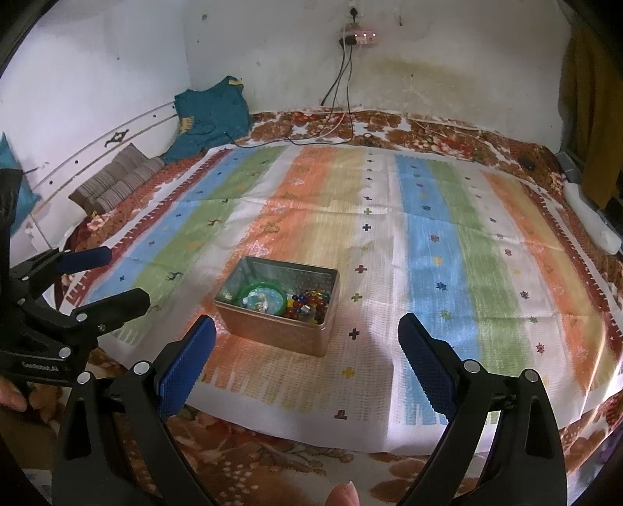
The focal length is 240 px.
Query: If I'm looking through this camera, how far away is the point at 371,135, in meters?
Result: 0.839 m
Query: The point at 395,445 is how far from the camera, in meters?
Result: 0.171 m
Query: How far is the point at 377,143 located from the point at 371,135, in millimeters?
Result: 68 mm
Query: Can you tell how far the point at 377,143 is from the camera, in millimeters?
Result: 800 mm
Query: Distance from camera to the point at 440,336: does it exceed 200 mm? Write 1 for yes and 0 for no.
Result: 1
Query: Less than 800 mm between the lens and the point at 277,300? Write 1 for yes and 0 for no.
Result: 1
